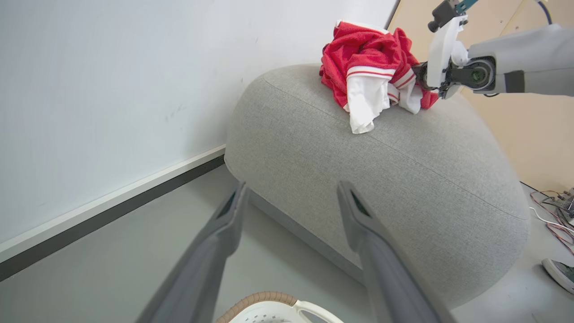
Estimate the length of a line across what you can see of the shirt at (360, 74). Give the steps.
True size ≈ 14.5 cm
Edge pixels: (330, 89), (410, 51)
Apparent size = √((410 - 330)² + (89 - 51)²) = 89 px
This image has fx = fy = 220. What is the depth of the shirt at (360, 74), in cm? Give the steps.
Depth = focal length × true size / apparent size = 220 × 14.5 / 89 = 35.8 cm
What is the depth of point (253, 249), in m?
0.49
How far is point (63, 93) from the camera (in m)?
0.28
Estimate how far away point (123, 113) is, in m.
0.36
